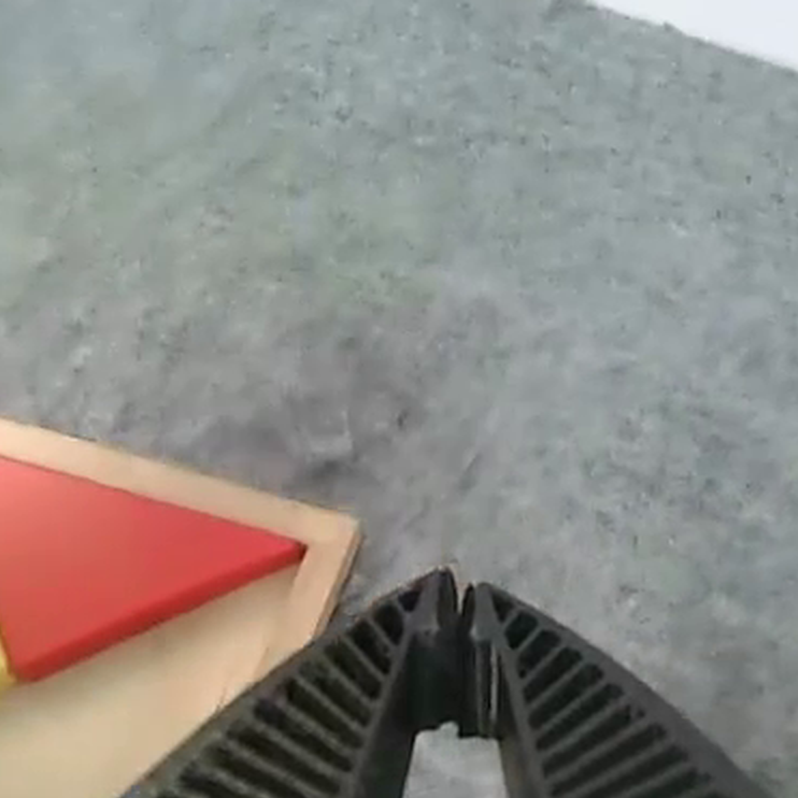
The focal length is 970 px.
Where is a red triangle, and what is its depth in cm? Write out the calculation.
Position in the image: (87, 564)
Endpoints: (73, 662), (120, 492)
Apparent span = sqrt((120 - 73)^2 + (662 - 492)^2) = 176 px
True span: about 4.2 cm
Depth = focal length * true span / apparent span = 970 * 4.2 / 176 = 23.1 cm
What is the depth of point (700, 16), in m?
0.38
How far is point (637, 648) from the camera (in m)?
0.25
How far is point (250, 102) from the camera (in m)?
0.33
